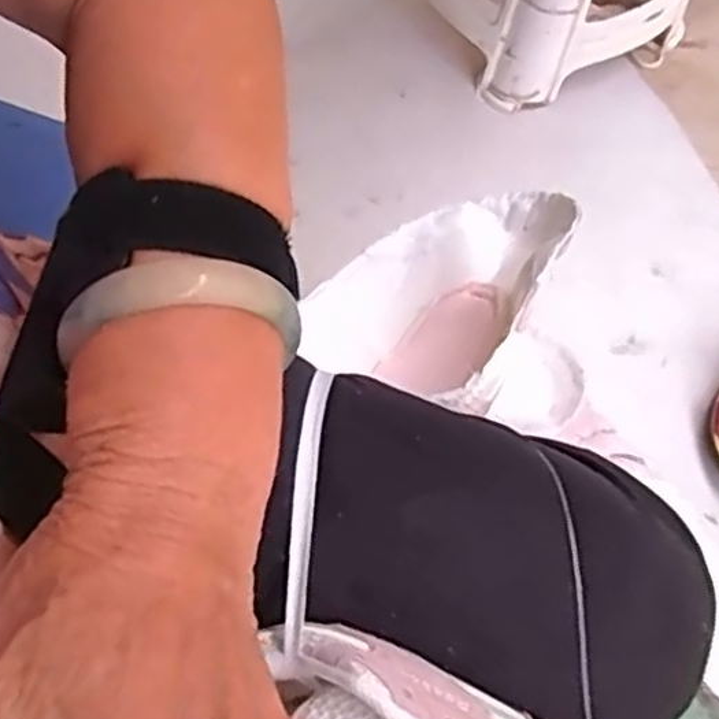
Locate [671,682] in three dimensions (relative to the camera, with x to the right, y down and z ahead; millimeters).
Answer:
(108, 112, 323)

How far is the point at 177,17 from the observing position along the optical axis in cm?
24.0

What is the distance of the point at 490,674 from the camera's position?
0.32 meters

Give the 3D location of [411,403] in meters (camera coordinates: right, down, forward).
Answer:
(0.021, 0.018, 0.379)

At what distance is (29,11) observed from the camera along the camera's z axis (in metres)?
0.26

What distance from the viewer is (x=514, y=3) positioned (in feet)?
2.95

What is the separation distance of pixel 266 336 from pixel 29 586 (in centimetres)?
8.3

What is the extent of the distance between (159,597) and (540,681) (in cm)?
17.9

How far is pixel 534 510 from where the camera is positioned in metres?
0.33

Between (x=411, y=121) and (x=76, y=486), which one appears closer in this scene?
(x=76, y=486)

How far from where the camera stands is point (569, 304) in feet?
2.90

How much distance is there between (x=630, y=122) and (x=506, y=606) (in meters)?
0.80

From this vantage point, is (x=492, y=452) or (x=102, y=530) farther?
(x=492, y=452)

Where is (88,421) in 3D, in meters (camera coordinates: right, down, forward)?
(-0.067, 0.015, 0.208)

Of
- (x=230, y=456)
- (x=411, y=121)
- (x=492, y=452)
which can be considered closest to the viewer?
(x=230, y=456)

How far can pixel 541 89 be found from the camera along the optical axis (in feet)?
3.20

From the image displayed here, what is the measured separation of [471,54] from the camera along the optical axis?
3.283ft

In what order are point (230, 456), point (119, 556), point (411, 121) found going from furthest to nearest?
point (411, 121) → point (230, 456) → point (119, 556)

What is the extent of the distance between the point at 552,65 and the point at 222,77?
0.79m

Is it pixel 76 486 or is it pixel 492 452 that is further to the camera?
pixel 492 452

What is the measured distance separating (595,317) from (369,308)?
15.83 inches

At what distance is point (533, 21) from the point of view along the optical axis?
0.90 m
